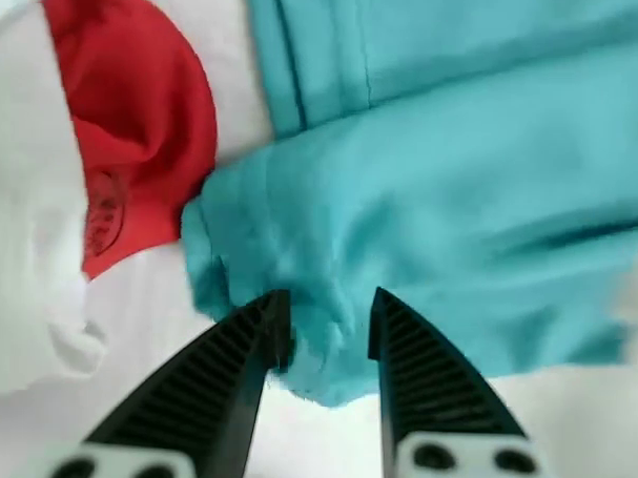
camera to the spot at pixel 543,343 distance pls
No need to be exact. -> About 17 centimetres.
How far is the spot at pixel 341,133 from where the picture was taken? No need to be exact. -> Approximately 13 centimetres.
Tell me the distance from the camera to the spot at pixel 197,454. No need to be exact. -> I'd say 8 centimetres.
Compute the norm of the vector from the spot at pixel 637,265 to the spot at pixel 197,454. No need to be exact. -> About 16 centimetres, straight-line.
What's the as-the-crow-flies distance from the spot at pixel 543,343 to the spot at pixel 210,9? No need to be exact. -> I get 16 centimetres.
